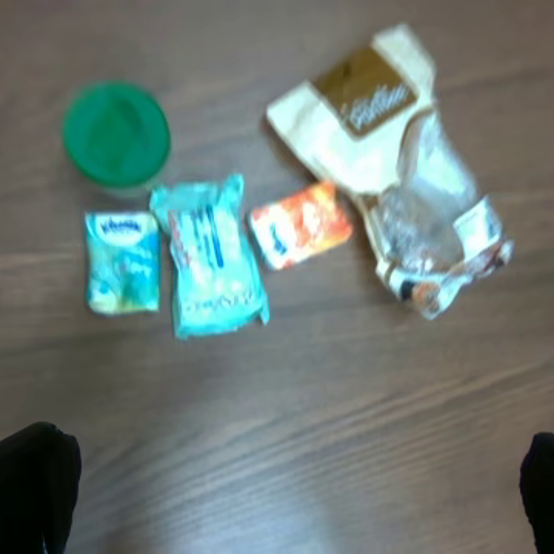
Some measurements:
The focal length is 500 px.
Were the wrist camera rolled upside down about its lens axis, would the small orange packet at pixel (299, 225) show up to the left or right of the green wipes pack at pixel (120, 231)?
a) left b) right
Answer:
a) left
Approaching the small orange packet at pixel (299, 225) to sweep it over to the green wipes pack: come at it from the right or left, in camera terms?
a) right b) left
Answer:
a) right
